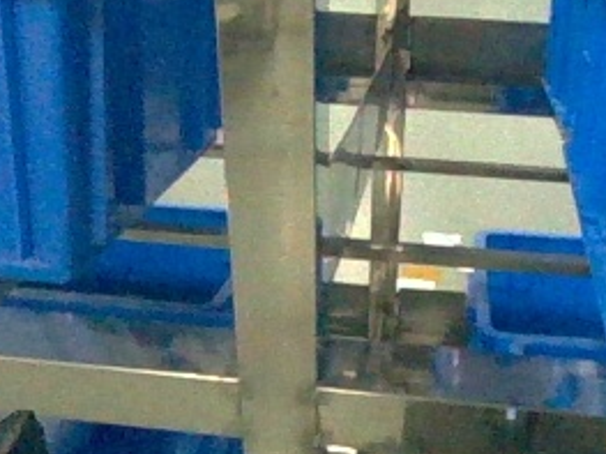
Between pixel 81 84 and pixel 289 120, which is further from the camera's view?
pixel 81 84

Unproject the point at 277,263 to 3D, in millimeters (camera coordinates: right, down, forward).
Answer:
(-10, 16, 400)

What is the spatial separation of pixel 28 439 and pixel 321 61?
0.920ft

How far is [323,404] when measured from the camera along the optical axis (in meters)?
0.437

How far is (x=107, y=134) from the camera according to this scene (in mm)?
510

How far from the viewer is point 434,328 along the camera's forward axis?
129.2cm

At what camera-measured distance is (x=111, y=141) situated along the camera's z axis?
52.0 centimetres

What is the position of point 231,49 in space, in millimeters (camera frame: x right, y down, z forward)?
(-26, -67, 354)

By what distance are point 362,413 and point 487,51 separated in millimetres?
739

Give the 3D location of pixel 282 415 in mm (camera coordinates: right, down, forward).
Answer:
(-9, 91, 445)

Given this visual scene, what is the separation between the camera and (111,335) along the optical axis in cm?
47.4

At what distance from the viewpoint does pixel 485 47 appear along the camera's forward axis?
1.085 m

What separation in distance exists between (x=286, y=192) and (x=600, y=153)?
0.223 metres

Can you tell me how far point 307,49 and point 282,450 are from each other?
0.681 feet

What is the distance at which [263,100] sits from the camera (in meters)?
0.362

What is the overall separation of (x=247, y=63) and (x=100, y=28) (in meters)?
0.158

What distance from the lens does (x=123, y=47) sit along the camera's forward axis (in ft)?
1.692

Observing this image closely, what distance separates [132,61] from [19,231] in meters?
0.114

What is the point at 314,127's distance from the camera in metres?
0.368
